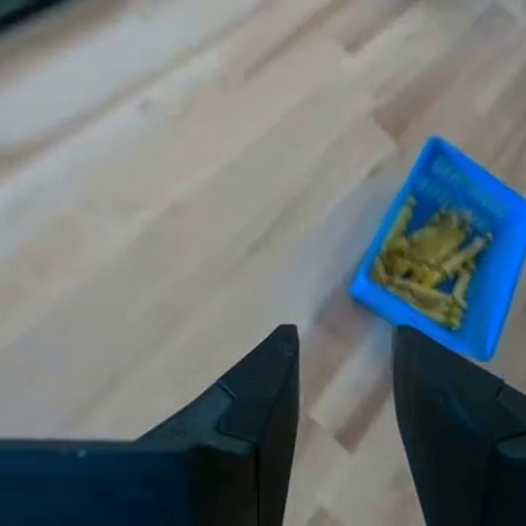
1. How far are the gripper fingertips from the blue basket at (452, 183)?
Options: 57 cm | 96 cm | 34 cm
34 cm
